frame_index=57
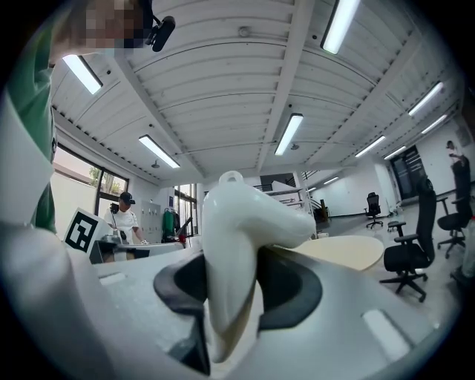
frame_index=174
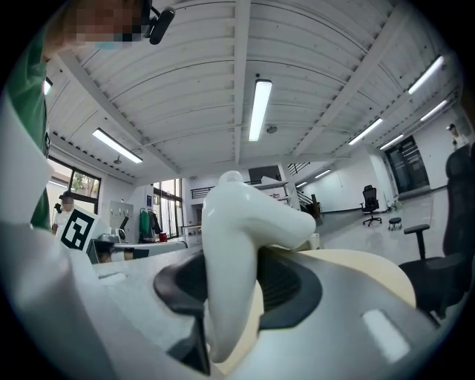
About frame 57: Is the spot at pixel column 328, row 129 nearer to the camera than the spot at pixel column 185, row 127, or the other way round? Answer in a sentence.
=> It's the spot at pixel column 185, row 127.
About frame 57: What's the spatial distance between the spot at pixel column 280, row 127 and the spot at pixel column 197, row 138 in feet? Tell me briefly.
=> roughly 5.8 feet
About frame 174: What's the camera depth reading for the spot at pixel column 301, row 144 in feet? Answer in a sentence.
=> It's about 9.6 feet away.
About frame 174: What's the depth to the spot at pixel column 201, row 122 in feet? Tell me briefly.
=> 6.1 feet.
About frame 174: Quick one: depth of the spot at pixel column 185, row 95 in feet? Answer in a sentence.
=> Its depth is about 4.1 feet.
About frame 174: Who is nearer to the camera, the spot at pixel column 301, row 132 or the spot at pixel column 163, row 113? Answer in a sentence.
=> That's the spot at pixel column 163, row 113.
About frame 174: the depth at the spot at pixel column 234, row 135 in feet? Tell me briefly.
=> Depth: 7.5 feet.
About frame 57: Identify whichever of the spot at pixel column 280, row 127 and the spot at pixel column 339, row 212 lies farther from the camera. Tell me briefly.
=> Farther: the spot at pixel column 339, row 212
